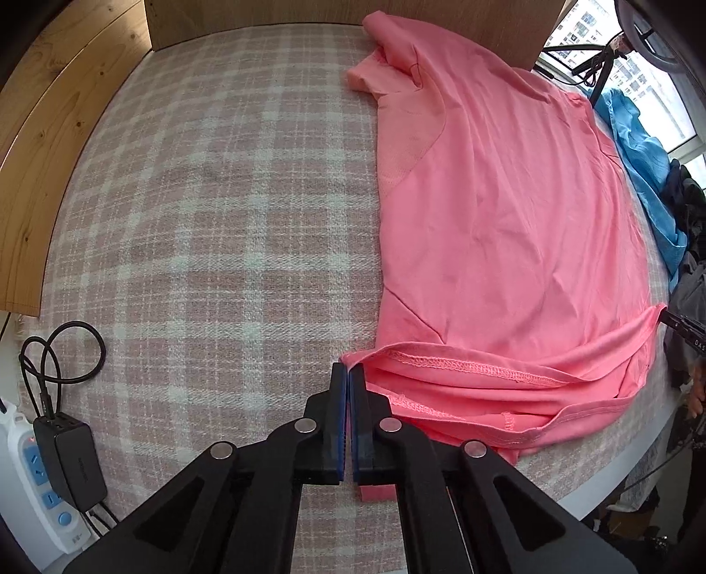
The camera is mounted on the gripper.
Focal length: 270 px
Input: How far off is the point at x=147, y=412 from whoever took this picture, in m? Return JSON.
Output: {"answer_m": 0.105}
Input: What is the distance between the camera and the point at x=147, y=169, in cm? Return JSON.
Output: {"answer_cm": 12.8}
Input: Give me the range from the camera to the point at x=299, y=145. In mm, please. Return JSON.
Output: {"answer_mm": 140}
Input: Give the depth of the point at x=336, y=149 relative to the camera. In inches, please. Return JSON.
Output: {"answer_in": 5.6}
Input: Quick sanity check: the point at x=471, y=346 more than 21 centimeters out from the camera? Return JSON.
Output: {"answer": false}
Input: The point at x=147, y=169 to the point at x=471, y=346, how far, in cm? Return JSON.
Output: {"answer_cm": 22.7}
